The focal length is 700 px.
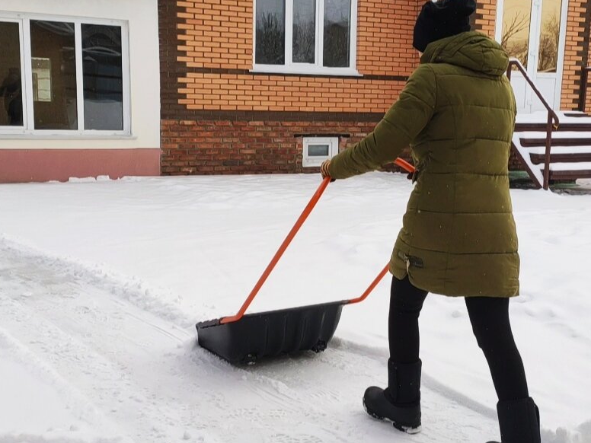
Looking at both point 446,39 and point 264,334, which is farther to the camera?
point 264,334

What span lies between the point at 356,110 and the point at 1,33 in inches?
191

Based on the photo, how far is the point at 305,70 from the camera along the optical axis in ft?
33.2

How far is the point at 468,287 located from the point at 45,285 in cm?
311

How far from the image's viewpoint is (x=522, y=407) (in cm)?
226

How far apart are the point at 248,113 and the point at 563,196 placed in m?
4.35

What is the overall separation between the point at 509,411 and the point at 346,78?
8.48 m

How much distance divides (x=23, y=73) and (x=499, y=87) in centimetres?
788

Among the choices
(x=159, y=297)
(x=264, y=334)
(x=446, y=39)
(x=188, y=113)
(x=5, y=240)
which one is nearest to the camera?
(x=446, y=39)

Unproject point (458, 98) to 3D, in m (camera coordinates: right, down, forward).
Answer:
(0.53, -0.40, 2.24)

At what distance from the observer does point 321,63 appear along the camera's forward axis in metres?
10.2

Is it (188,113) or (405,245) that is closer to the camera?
(405,245)

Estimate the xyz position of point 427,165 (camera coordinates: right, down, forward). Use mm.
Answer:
(447, -189, 2352)

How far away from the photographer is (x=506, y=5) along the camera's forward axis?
1030 cm

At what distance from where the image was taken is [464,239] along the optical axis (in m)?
2.27

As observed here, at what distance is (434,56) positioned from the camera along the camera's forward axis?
229 centimetres

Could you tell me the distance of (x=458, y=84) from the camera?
2.23m

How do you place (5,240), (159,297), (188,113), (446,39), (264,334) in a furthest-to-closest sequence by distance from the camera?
(188,113) → (5,240) → (159,297) → (264,334) → (446,39)

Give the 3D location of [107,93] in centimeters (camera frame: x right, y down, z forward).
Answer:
(-246, -168, 931)

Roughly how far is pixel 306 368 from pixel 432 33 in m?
1.67

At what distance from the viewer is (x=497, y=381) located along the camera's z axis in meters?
2.30

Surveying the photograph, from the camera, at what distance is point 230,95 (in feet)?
32.0

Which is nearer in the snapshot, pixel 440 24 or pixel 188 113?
pixel 440 24
